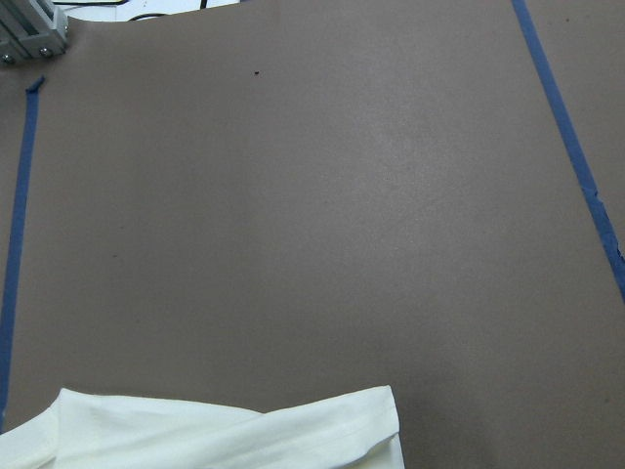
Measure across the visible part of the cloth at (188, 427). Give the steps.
Real size ≈ 23.1 cm
Endpoints: (16, 427), (397, 427)
Apparent size = 397 - 16 = 381 px
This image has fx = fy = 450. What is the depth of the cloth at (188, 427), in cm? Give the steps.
Distance from the camera = focal length * real size / apparent size = 450 * 23.1 / 381 = 27.3 cm
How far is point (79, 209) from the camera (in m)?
0.329
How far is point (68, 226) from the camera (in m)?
0.325
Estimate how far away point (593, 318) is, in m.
0.272
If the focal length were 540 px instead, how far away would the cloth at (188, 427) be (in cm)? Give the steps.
Distance from the camera = focal length * real size / apparent size = 540 * 23.1 / 381 = 32.7 cm
